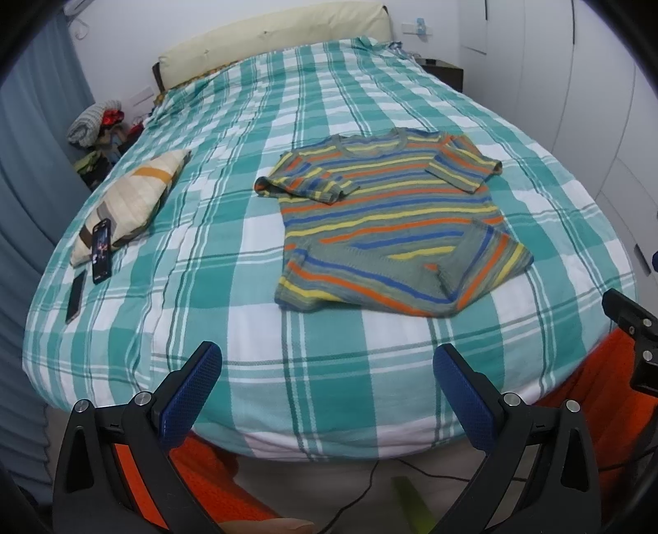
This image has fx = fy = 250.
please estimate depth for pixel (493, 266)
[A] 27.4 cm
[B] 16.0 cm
A
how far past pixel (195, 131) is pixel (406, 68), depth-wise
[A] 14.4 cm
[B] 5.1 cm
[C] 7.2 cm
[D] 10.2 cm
A
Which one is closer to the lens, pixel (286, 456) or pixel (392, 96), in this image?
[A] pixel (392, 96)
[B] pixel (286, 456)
B
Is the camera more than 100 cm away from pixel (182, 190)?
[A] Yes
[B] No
B
